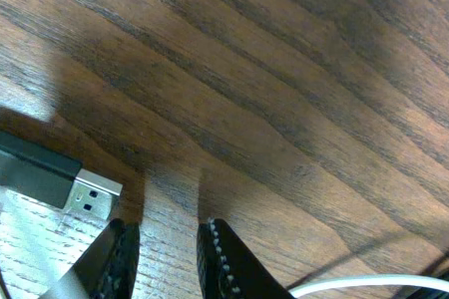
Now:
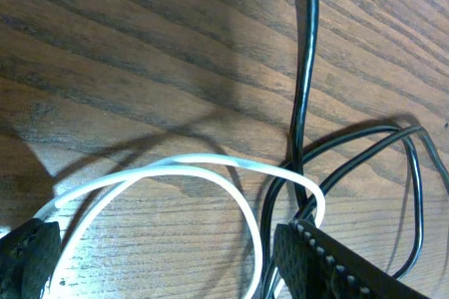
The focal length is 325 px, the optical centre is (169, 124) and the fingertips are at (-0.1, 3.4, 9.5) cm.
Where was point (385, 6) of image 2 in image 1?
out of view
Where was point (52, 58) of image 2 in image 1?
[326, 131]
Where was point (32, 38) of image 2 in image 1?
[319, 112]
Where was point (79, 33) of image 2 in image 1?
[355, 116]
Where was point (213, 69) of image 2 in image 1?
out of view
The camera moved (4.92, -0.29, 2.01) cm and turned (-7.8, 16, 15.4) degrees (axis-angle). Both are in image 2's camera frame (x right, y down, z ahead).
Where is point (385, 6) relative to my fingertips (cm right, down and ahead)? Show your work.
In image 1: out of view, so can't triangulate
Estimated depth ≈ 14.6 cm
Right of the camera ≈ 9.9 cm
Down from the camera ≈ -5.4 cm
From the fingertips = (right, down, depth) − fingertips = (9.9, -5.4, 14.6) − (-0.1, 3.4, 9.5) = (10.0, -8.8, 5.1) cm
Would the fingertips close on that exact spot? no
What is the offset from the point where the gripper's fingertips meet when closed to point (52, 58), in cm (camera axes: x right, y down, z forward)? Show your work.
In image 1: (326, 131)
Lens distortion: small
Corrected for the turn = (326, 131) rotated by (7.8, -16, -15.4) degrees = (218, 61)
Disparity in x = 218 − 52 = 166 px
Pixels from centre = 218 − 169 = 49 px
Depth = (focal length × move right − pixels from centre × move ahead) / disparity = (325 × 4.92 − 49 × 2.01) / 166 = (1599 − 98.49) / 166 = 1500.51 / 166 = 9.0 cm
Right of the camera = (x − centre x) × depth / focal length = (52 − 169) × 9.0 / 325 = -3.2 cm
Down from the camera = (y − centre y) × depth / focal length = (58 − 124) × 9.0 / 325 = -1.8 cm
From the fingertips = (right, down, depth) − fingertips = (-3.2, -1.8, 9.0) − (-0.1, 3.4, 9.5) = (-3.1, -5.2, -0.5) cm
Would the fingertips close on that exact spot? no
